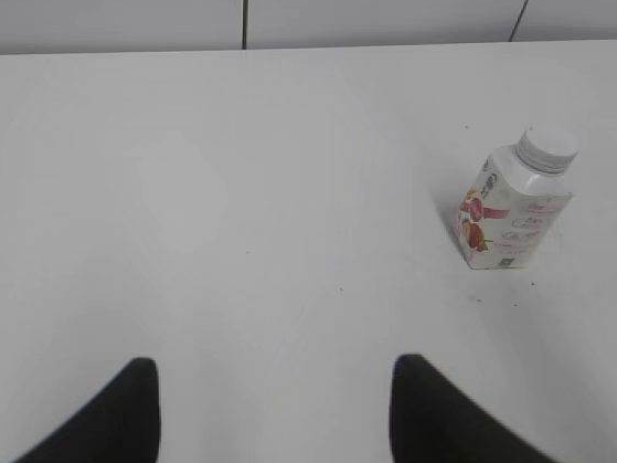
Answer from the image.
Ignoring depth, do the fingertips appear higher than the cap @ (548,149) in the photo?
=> No.
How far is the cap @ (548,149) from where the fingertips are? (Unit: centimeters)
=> Close to 32.7 cm.
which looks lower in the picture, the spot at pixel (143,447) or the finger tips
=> In the picture, the spot at pixel (143,447) appears lower than the finger tips.
